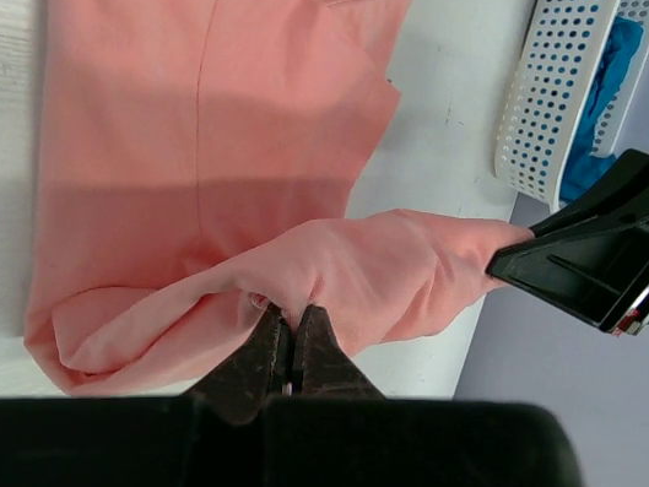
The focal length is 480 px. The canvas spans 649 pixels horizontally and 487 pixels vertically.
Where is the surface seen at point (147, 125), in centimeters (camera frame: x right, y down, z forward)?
(-8.6, -5.7, 23.5)

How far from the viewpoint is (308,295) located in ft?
0.461

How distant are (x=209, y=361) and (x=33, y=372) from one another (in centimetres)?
12.0

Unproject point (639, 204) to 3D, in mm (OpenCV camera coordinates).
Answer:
(175, -22, 269)

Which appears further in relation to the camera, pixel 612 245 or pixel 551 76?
pixel 551 76

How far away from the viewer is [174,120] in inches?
9.70

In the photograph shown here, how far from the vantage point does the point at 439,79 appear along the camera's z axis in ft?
1.428

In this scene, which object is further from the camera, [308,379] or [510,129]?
[510,129]

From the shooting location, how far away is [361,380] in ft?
0.284

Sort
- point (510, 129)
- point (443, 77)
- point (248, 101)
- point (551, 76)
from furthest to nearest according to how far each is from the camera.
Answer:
point (510, 129) → point (551, 76) → point (443, 77) → point (248, 101)

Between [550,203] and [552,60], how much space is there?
0.490 feet

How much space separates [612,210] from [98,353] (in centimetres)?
28.4

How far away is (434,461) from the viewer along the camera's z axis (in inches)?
1.23

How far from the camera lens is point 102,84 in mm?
212

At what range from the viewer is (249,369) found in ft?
0.299

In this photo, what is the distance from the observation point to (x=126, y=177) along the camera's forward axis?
0.234 meters

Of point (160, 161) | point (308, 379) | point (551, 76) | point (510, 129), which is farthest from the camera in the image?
point (510, 129)

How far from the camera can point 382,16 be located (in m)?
0.340

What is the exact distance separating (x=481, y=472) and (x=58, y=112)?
22.2cm

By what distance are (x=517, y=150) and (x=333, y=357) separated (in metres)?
0.517

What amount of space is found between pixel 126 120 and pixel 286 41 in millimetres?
109

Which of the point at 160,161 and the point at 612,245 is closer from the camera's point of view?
the point at 160,161

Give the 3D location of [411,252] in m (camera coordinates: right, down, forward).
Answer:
(0.036, 0.004, 0.201)
